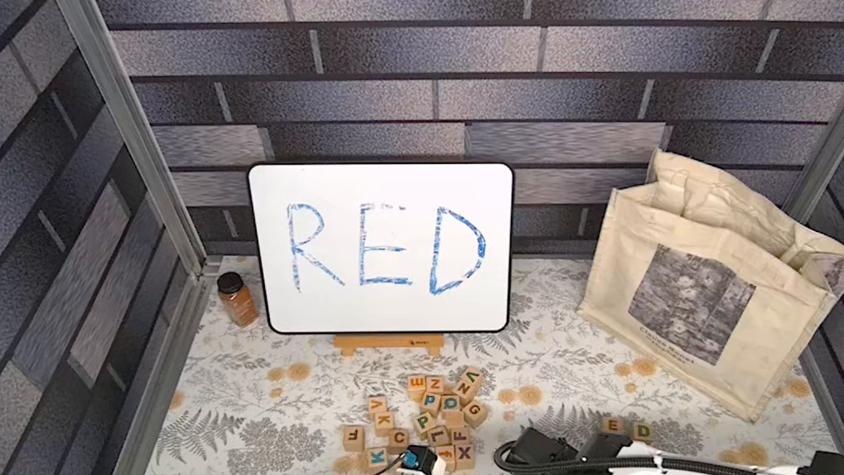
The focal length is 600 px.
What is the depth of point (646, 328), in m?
1.029
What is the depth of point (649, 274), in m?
0.981
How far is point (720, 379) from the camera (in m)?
0.983
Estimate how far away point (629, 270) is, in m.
0.987
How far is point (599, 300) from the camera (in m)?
1.096
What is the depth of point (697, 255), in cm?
91.3
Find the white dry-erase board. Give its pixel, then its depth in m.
(348, 247), 0.984 m
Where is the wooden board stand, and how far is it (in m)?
(434, 344), 1.058 m
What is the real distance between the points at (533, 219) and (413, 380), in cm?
42.6
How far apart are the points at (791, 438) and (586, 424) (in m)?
0.331
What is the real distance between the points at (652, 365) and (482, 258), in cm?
36.7
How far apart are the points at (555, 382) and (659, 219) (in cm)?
32.8
